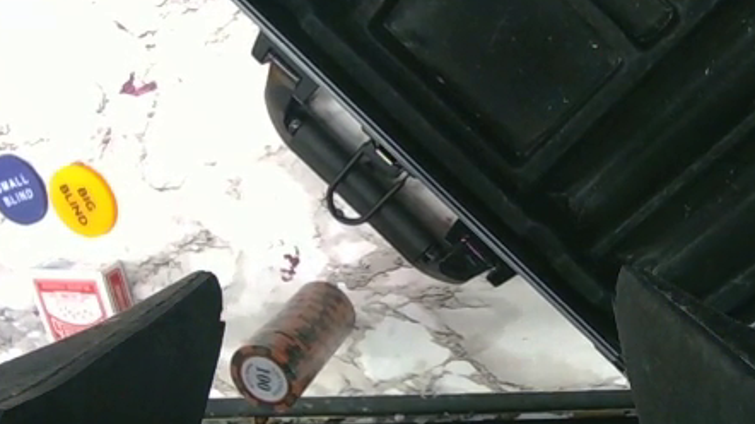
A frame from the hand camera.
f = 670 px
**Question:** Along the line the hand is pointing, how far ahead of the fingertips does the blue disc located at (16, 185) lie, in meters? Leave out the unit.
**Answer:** 0.205

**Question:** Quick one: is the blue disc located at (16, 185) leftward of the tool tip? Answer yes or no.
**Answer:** yes

